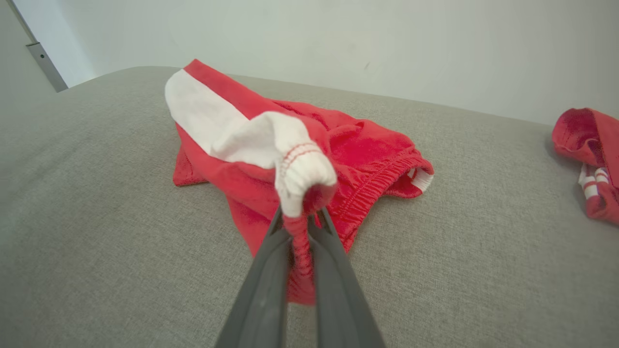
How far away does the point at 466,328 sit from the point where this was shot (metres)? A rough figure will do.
About 0.13 metres.
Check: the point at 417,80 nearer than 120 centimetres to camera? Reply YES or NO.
YES.
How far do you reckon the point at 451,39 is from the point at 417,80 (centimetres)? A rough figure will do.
About 9 centimetres.
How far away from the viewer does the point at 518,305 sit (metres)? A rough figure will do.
About 0.14 metres.
